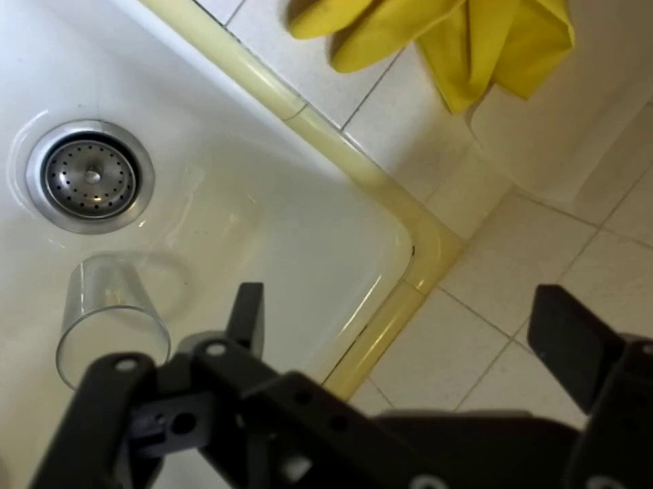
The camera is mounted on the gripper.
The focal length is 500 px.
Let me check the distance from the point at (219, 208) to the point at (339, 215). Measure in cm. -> Just about 13.8 centimeters.
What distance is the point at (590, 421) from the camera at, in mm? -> I'd estimate 87 millimeters.
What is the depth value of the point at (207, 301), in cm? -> The camera is 58.4 centimeters from the point at (207, 301).
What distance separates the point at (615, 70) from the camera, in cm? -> 44.4 centimeters from the camera.
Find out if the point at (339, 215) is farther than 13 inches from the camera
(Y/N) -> Y
